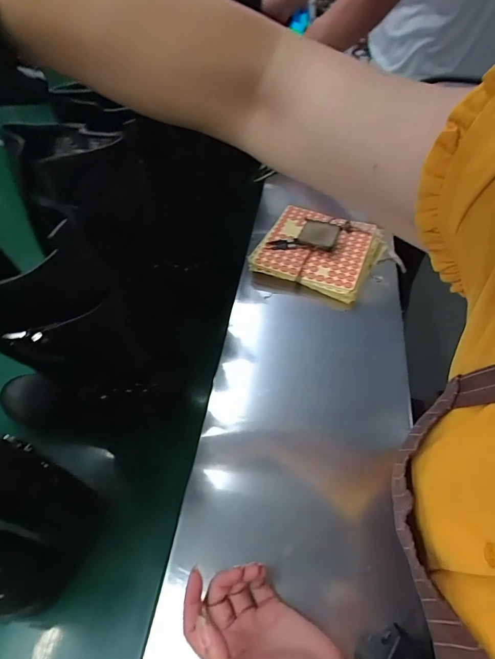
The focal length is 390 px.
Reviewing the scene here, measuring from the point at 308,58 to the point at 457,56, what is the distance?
85.5cm

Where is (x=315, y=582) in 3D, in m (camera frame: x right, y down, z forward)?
(0.140, 0.520, 0.798)

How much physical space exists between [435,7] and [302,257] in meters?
0.702

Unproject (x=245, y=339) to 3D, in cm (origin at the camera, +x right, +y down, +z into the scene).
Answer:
(-0.6, 2.7, 98.7)

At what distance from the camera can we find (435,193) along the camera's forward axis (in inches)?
9.11

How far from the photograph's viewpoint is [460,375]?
28.7cm

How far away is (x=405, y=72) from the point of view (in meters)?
0.949

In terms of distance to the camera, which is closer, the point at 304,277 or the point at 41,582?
the point at 41,582

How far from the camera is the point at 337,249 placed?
0.623 m

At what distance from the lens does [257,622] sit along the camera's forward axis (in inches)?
12.76

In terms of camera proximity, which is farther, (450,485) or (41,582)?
(41,582)

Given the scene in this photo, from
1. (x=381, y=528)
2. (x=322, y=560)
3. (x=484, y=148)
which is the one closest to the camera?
(x=484, y=148)

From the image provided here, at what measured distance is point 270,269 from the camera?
60.1cm

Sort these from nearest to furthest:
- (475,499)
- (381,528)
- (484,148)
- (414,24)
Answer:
1. (484,148)
2. (475,499)
3. (381,528)
4. (414,24)

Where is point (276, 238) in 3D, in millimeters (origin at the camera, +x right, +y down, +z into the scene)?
(49, -151, 644)

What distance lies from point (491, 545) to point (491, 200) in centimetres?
20.5

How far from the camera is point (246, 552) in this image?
0.823 meters

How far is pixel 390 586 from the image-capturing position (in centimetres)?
43.9

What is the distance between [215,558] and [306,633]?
572 millimetres

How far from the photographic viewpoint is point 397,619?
1.368 feet

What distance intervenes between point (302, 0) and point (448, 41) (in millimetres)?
767

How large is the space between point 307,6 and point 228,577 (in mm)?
1762
